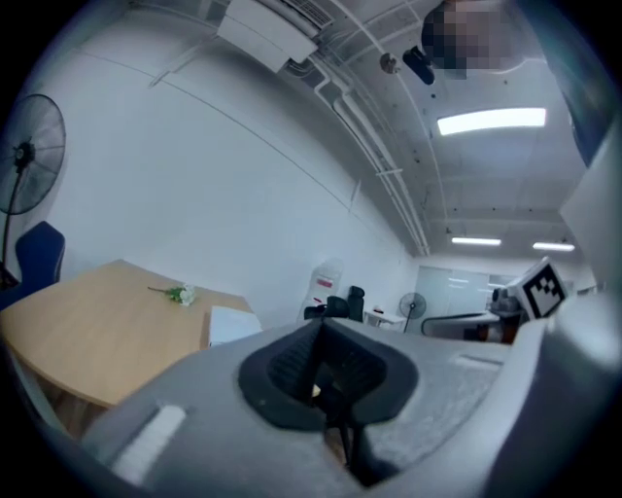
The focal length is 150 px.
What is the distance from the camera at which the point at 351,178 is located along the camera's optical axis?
2.355 meters

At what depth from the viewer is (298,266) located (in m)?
1.708

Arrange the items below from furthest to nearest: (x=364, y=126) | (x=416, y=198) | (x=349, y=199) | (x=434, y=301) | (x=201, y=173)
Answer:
(x=434, y=301) > (x=416, y=198) > (x=349, y=199) > (x=364, y=126) > (x=201, y=173)

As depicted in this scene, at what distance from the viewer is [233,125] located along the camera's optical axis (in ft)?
3.663

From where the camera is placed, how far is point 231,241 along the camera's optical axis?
1.217 metres

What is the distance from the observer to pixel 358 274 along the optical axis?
2.588m

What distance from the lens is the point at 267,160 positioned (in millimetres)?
1396

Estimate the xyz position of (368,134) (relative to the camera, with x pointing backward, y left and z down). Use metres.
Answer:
(-1.673, -0.731, -1.544)

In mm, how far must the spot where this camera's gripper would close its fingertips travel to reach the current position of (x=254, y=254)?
1383

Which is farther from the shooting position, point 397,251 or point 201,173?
point 397,251

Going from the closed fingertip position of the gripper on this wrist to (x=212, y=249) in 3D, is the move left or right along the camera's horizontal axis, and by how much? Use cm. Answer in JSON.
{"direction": "left", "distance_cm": 89.2}

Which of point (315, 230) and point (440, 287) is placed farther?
point (440, 287)

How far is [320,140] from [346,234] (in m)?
1.490

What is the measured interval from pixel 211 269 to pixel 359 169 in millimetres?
2753

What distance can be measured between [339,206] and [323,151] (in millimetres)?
861

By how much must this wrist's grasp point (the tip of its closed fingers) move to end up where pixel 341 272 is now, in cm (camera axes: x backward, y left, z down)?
(-171.7, -32.0, 27.9)

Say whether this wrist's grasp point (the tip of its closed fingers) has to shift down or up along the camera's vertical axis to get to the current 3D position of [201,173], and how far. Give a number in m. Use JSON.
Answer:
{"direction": "up", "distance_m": 0.683}

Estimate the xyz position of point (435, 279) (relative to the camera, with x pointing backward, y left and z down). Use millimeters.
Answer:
(-4418, -4376, 1206)

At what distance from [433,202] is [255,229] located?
16.541 feet

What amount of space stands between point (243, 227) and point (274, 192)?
502mm

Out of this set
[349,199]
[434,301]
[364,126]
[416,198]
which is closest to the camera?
[364,126]

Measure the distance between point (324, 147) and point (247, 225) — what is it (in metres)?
1.608

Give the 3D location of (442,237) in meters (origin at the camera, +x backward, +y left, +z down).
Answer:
(-4.707, -4.973, -0.345)

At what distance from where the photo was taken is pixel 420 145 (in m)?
2.321

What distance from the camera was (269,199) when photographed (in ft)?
4.741

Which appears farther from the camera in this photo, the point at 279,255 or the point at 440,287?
the point at 440,287

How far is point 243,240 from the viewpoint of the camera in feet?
4.224
